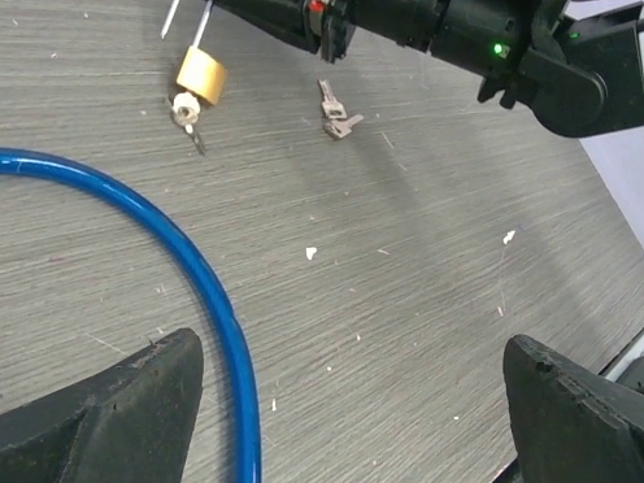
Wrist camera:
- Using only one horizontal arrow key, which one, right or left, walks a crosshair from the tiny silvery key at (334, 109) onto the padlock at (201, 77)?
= left
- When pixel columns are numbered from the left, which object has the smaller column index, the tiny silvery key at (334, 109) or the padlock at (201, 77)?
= the padlock
